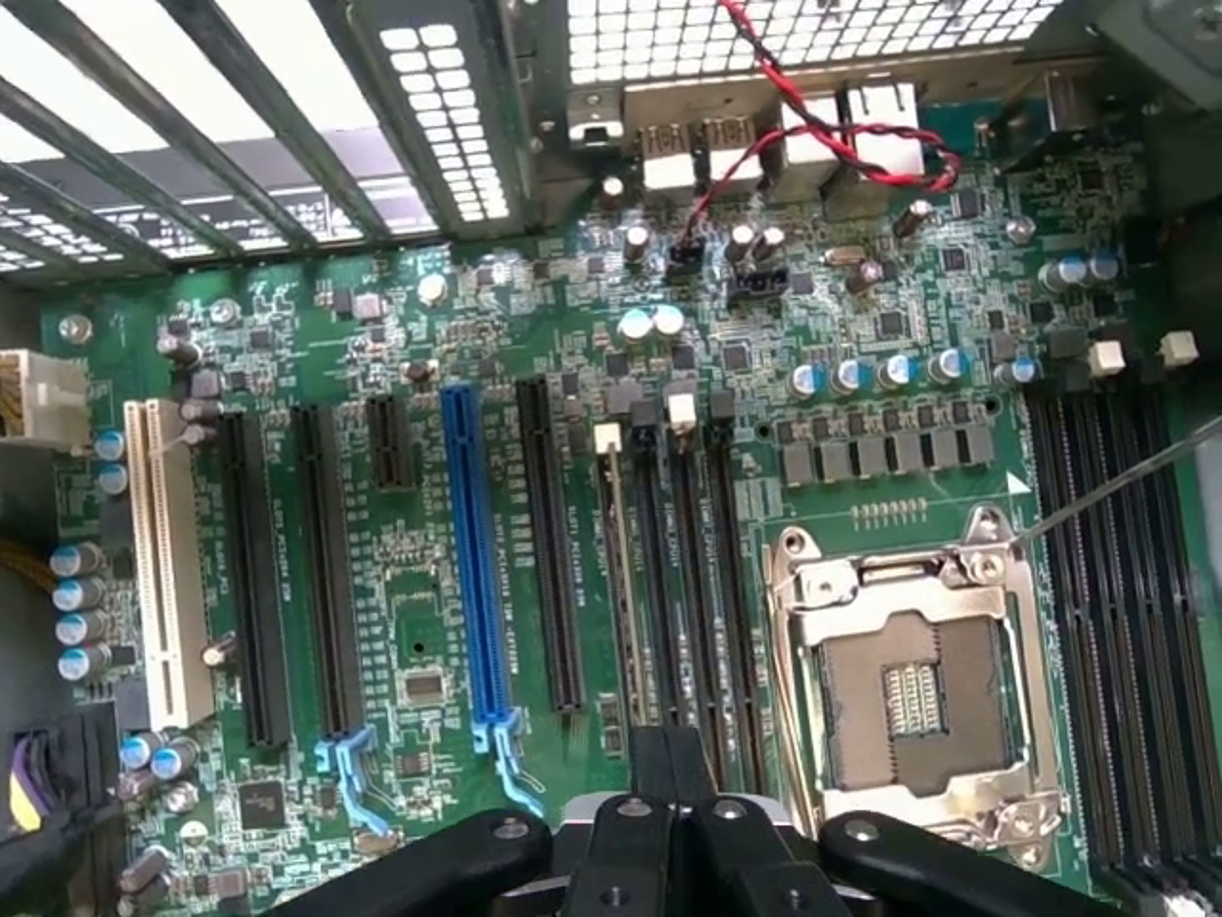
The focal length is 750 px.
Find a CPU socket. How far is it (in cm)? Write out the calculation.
Position in the image: (909, 654)
Edges: (781, 713), (1047, 683)
Span in pixels = √((1047 - 781)² + (713 - 683)²) = 268 px
Real span ≈ 7.7 cm
Depth = focal length · real span / span in pixels = 750 · 7.7 / 268 = 21.5 cm
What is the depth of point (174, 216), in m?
0.180
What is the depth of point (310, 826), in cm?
20.5
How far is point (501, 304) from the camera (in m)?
0.214
